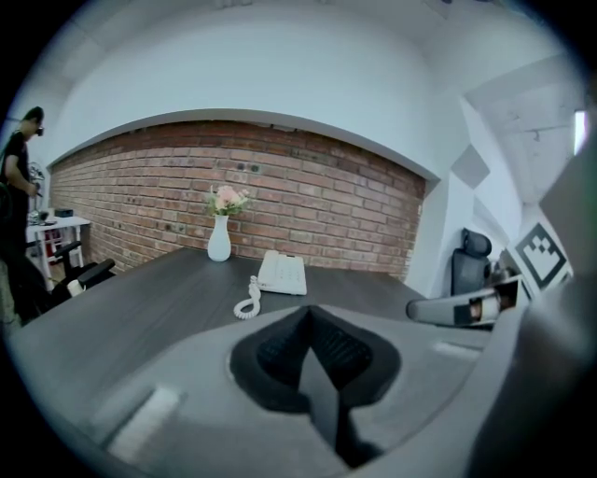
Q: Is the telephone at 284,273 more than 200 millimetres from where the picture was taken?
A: yes
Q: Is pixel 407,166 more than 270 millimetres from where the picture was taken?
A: yes
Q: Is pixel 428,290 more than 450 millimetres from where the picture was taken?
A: yes
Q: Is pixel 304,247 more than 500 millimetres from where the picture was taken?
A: yes
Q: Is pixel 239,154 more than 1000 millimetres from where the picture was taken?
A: no
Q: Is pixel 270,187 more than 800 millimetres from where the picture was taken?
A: no
